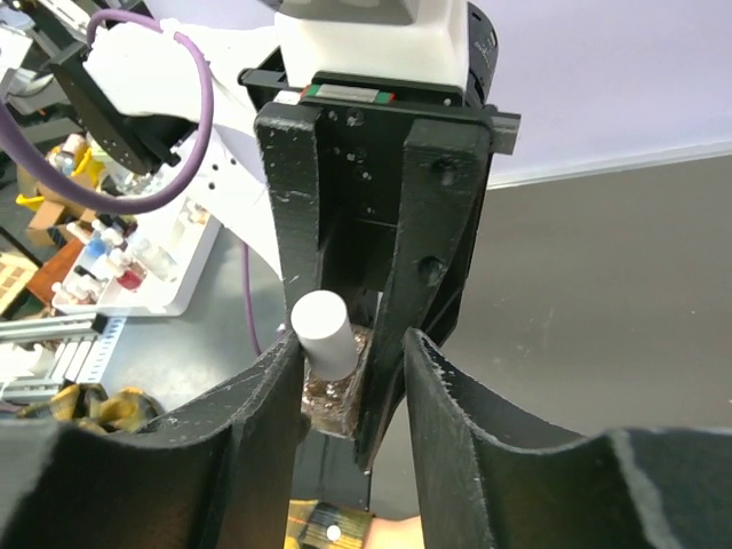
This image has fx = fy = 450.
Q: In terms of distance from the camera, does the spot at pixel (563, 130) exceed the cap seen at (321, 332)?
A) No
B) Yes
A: B
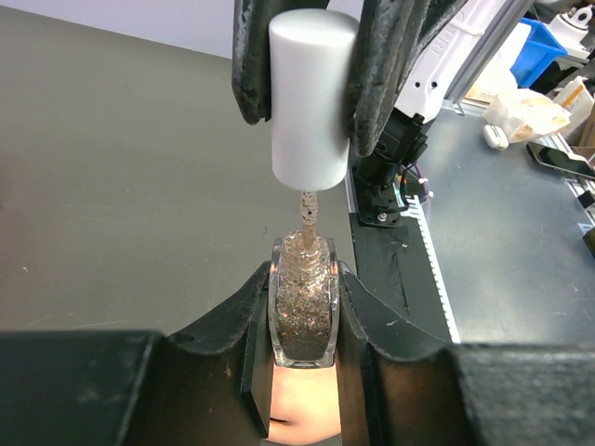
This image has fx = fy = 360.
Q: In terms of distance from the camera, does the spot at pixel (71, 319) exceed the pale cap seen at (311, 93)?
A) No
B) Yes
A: B
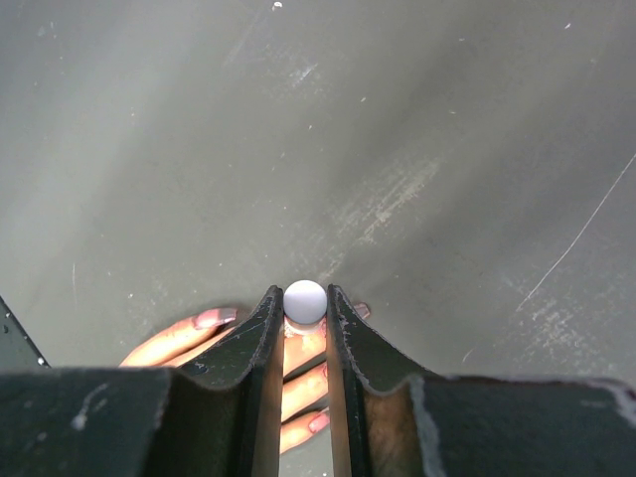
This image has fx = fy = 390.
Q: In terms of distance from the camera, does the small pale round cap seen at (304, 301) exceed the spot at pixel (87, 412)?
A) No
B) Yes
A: B
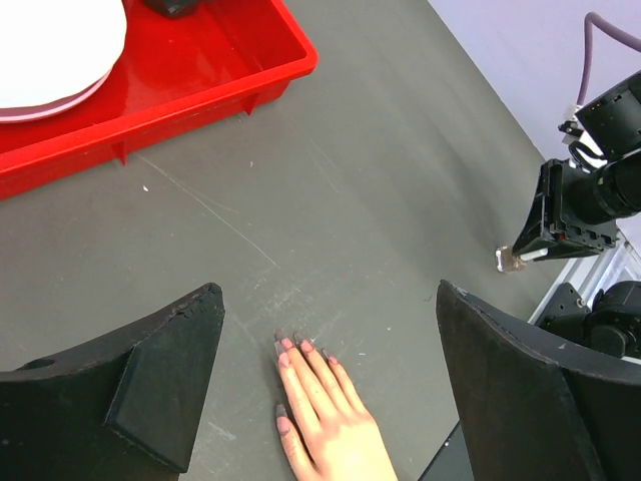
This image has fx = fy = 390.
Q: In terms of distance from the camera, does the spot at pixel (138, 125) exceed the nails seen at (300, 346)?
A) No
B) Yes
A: A
